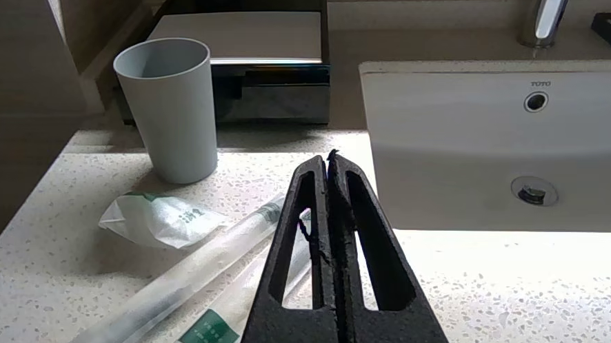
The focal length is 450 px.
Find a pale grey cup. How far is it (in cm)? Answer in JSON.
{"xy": [165, 92], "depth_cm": 33.9}
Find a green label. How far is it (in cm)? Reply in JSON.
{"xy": [208, 338], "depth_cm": 28.6}
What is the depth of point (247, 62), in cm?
44.1
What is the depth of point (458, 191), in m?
0.56
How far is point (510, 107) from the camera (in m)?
0.61
